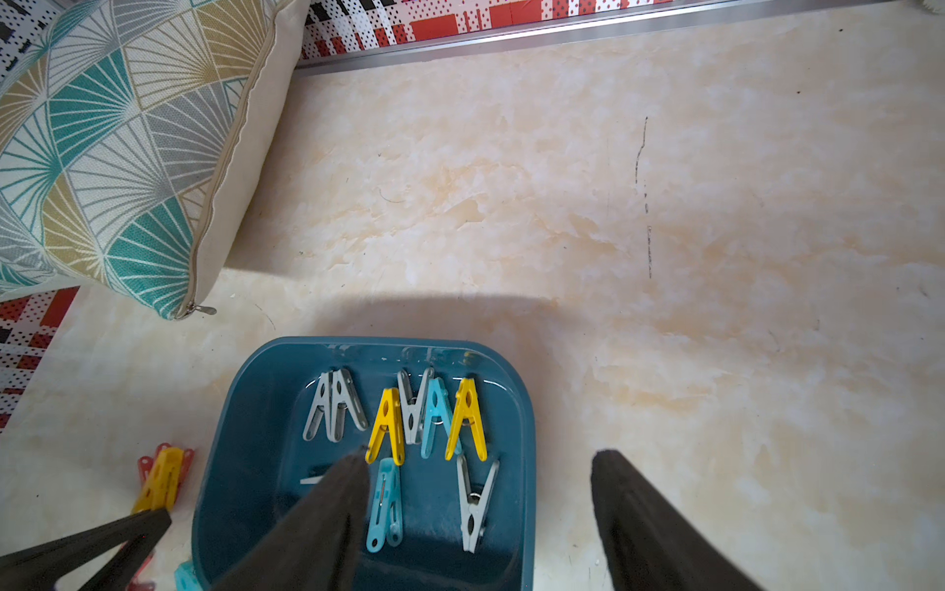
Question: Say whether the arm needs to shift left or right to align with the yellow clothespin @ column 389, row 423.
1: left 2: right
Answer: 1

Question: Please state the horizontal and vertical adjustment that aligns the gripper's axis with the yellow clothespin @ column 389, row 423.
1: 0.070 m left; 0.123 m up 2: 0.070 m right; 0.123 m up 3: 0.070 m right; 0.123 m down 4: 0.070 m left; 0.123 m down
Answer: 4

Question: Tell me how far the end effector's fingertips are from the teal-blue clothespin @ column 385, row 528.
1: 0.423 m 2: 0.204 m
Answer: 2

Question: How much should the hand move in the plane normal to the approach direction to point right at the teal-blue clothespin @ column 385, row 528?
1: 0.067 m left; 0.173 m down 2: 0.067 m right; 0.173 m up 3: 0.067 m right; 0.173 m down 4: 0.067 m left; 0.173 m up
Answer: 1

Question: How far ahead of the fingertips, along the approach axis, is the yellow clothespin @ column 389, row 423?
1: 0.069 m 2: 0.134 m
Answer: 2

